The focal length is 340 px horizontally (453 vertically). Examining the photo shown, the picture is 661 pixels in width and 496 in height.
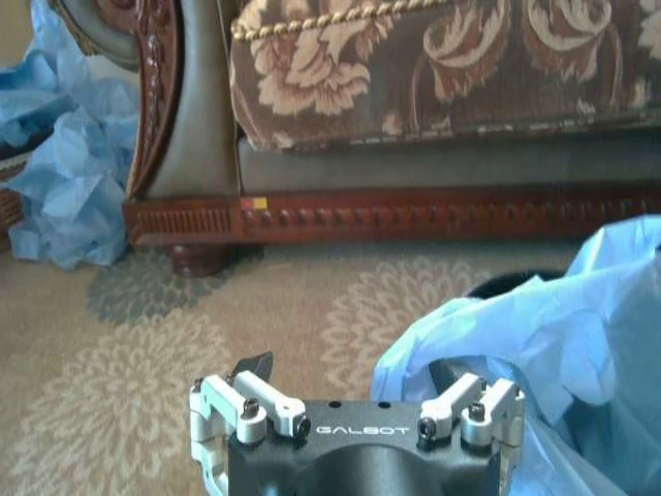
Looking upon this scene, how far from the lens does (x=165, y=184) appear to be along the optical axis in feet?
2.34

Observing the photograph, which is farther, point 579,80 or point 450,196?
point 450,196

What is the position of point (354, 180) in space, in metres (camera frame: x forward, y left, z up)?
(0.704, -0.041, 0.112)

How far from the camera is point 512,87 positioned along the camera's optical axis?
1.780 ft

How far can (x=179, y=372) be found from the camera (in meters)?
0.59

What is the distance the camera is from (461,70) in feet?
1.77

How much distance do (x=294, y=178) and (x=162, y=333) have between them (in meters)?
0.36

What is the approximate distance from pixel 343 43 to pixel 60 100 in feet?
3.22

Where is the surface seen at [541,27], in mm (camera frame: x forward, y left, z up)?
(521, -321, 262)

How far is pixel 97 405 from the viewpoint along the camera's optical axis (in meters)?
0.55

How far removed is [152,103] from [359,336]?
52.0 centimetres

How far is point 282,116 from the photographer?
0.57 metres

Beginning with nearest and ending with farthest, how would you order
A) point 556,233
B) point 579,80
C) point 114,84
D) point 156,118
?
point 579,80, point 156,118, point 556,233, point 114,84

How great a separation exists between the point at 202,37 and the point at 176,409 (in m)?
0.49

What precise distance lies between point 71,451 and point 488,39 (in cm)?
78.7

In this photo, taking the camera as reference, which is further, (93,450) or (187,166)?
(187,166)

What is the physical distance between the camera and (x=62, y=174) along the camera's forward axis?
822 millimetres

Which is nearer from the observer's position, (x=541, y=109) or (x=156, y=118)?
(x=541, y=109)

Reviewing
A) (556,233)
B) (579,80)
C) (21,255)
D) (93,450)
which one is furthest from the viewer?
(21,255)

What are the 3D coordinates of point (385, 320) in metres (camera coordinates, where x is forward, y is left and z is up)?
(0.670, -0.100, -0.103)

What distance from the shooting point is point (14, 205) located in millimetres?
920

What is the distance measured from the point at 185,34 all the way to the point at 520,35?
22.48 inches

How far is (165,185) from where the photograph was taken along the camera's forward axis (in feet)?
2.35
